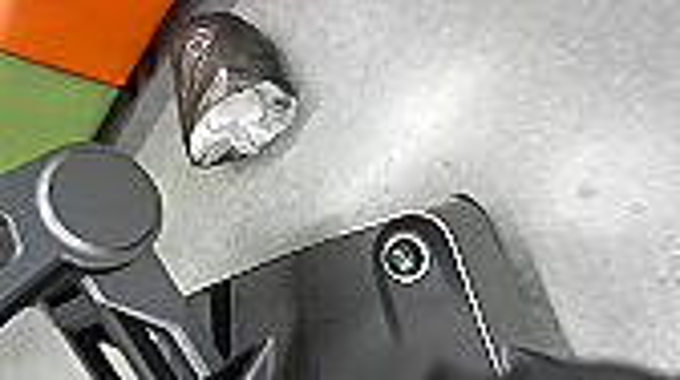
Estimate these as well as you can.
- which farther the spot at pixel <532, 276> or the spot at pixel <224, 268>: The spot at pixel <224, 268>
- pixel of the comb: Not visible
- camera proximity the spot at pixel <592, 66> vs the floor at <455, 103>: The spot at pixel <592, 66>
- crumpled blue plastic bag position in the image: Crumpled blue plastic bag not visible
